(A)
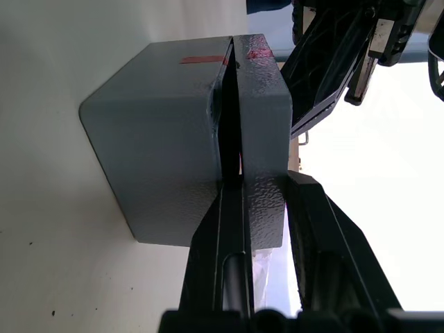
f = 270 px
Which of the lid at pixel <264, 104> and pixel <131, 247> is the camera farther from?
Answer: Pixel <131, 247>
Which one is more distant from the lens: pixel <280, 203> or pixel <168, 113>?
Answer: Pixel <280, 203>
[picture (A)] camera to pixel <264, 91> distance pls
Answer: Approximately 8.1 cm
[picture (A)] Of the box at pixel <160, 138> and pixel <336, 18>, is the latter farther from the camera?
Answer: Yep
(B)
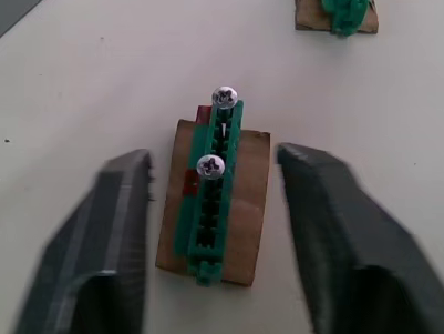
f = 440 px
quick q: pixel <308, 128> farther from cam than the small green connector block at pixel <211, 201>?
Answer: Yep
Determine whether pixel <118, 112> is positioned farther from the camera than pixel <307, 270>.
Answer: Yep
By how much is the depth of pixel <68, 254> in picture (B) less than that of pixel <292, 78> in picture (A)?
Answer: 4.5 cm
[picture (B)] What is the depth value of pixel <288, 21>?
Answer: Approximately 14.4 cm
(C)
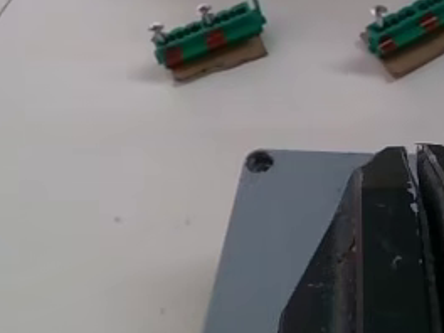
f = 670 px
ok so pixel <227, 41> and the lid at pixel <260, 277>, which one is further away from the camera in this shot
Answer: Pixel <227, 41>
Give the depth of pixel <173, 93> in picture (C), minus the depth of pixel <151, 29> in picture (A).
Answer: 14.3 cm
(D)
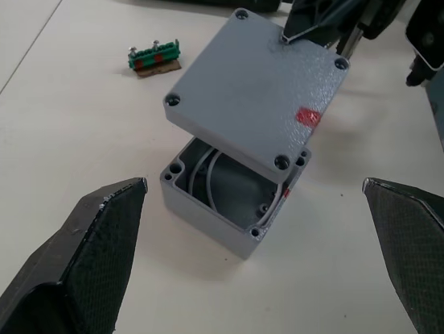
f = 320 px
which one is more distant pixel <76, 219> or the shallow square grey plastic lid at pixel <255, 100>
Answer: The shallow square grey plastic lid at pixel <255, 100>
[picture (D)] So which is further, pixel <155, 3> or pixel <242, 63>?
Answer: Pixel <155, 3>
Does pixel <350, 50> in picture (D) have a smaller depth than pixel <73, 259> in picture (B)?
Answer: Nope
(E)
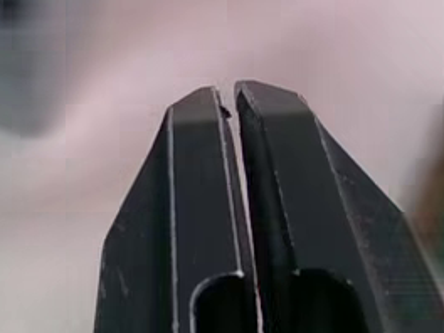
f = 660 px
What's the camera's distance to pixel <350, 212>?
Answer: Approximately 7.2 cm
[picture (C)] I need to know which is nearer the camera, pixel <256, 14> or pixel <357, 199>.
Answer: Pixel <357, 199>
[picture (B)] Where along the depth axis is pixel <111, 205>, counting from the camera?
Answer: Approximately 7.6 cm
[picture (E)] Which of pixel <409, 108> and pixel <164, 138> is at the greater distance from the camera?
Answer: Pixel <409, 108>
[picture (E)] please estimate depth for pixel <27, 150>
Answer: Approximately 13.8 cm
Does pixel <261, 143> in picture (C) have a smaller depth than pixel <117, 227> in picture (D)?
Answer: Nope
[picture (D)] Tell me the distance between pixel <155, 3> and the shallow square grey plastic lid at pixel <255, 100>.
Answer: Approximately 23.9 cm
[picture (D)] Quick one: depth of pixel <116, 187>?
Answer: Approximately 8.8 cm
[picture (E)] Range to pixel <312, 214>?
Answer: Approximately 7.1 cm
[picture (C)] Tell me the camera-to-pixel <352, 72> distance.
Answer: Approximately 26.6 cm
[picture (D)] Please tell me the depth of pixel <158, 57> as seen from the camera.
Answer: Approximately 28.2 cm
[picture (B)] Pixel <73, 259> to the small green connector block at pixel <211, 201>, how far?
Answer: Approximately 4.4 cm
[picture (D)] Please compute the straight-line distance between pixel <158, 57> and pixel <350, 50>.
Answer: Approximately 16.0 cm
